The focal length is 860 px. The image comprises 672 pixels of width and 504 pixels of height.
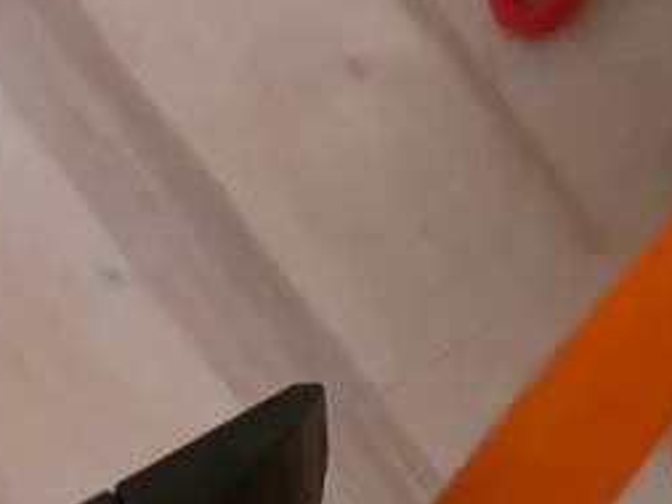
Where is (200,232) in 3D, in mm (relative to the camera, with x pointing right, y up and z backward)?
(-22, 3, -150)

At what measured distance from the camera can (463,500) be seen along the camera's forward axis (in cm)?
10.1

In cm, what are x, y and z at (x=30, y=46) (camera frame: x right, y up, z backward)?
(-5.0, 3.4, -15.3)

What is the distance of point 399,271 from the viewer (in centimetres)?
13.5

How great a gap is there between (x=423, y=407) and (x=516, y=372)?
0.018 m

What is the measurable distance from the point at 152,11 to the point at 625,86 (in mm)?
74

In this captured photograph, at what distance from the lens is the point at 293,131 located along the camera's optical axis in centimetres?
13.6

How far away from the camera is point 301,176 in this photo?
5.41 inches

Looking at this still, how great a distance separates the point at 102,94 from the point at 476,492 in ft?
0.300

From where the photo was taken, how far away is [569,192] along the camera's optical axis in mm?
119

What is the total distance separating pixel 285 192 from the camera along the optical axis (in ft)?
0.459

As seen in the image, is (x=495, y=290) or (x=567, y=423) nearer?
(x=567, y=423)

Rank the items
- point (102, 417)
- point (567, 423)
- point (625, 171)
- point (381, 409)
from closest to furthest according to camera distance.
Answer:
point (567, 423)
point (625, 171)
point (381, 409)
point (102, 417)

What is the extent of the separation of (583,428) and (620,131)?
0.140 feet

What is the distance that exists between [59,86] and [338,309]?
0.196 feet

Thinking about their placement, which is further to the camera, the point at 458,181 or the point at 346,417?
the point at 346,417

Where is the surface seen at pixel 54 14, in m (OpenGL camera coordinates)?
(-0.045, 0.038, -0.148)

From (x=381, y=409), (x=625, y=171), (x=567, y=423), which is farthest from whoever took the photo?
(x=381, y=409)

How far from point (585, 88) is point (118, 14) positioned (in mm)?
75

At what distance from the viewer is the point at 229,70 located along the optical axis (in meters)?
0.137

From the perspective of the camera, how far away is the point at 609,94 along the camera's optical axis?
0.368 feet

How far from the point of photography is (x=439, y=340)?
13.6cm
